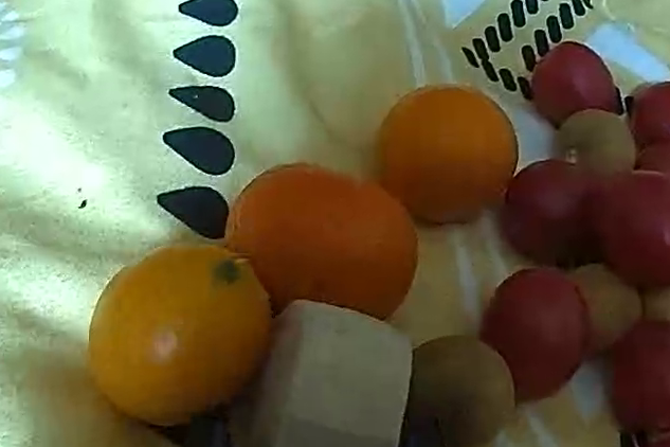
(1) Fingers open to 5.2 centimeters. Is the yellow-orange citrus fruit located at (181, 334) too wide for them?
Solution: Nope.
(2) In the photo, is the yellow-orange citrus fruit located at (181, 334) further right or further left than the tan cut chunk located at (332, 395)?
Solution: Left.
